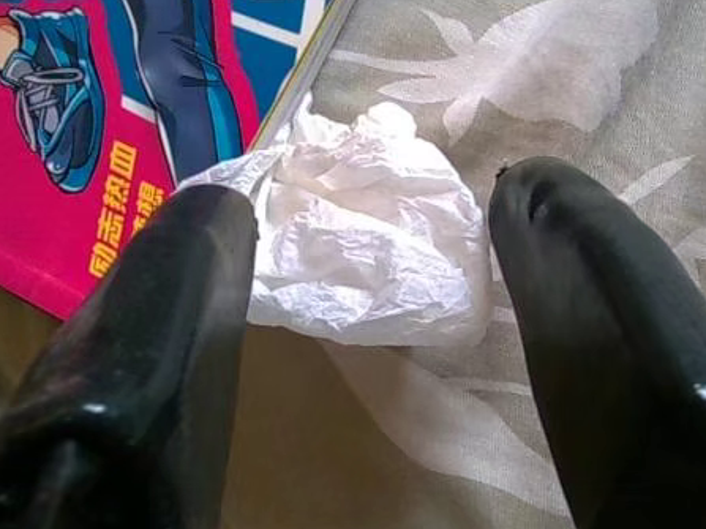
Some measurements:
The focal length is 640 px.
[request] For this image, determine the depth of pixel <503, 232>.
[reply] Approximately 10.8 cm
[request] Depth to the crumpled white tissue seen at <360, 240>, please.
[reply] Approximately 10.9 cm
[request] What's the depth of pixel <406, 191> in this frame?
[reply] Approximately 11.3 cm
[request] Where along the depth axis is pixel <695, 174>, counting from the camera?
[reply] Approximately 11.9 cm
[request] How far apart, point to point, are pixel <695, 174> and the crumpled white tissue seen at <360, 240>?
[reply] Approximately 6.6 cm
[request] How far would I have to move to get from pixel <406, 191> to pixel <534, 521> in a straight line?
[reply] Approximately 6.6 cm
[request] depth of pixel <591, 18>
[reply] Approximately 12.5 cm
